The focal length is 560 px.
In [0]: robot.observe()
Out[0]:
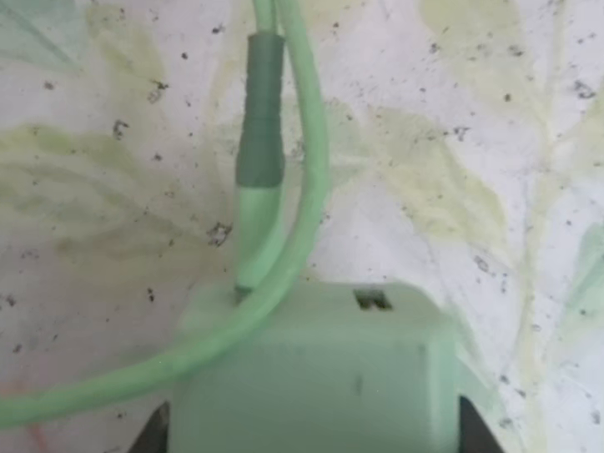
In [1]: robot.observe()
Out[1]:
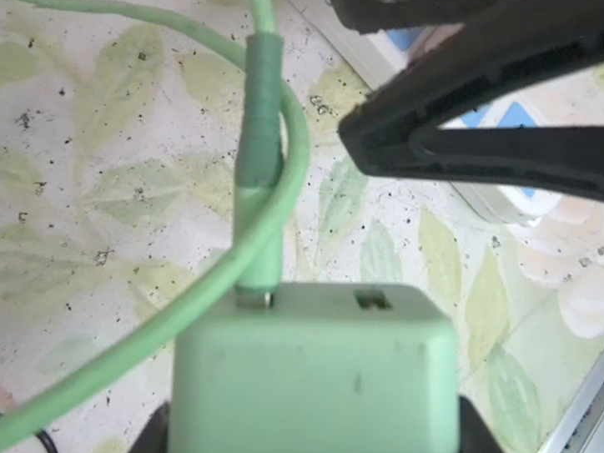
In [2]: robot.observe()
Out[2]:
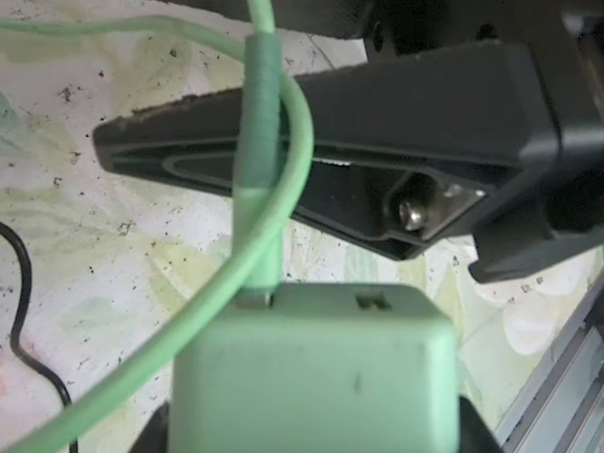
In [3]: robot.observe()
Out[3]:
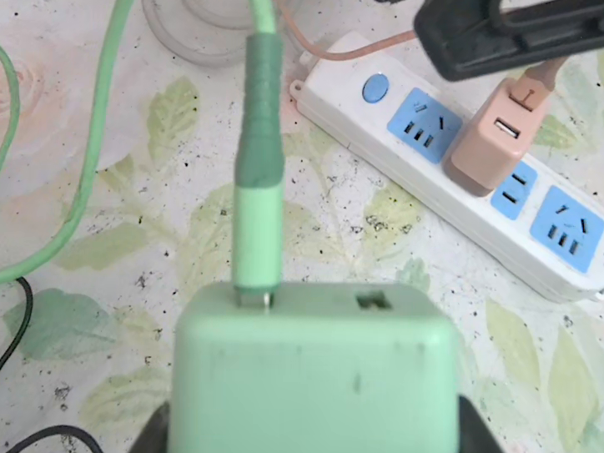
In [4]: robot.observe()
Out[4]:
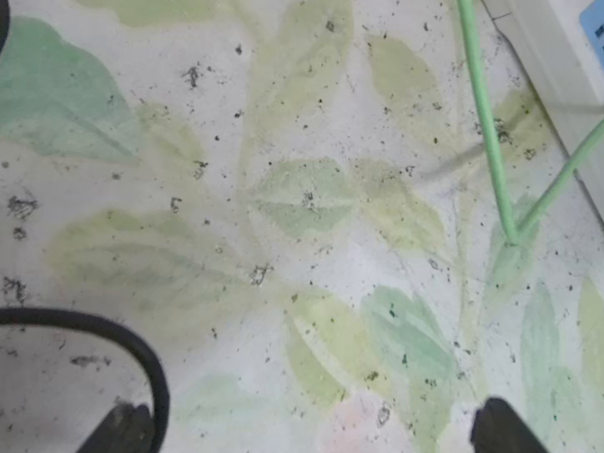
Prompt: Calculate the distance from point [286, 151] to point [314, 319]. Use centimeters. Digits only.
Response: 4.9

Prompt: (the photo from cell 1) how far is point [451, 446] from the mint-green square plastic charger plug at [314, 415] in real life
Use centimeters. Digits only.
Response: 2.0

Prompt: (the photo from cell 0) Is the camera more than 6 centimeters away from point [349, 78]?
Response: Yes

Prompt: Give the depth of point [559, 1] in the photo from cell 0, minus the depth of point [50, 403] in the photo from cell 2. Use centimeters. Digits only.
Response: -7.6

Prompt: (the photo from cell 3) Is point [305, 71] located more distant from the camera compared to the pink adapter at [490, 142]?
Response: Yes

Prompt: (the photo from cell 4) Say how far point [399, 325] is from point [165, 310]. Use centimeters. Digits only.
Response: 7.9

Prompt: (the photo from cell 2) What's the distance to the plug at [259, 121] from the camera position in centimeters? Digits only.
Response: 8.4

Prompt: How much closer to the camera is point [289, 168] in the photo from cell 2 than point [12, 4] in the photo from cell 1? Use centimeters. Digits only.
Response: 13.5

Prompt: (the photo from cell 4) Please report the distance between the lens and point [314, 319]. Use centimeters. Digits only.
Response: 18.2

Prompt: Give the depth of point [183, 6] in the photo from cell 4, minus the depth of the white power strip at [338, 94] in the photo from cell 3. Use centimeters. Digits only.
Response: -14.8

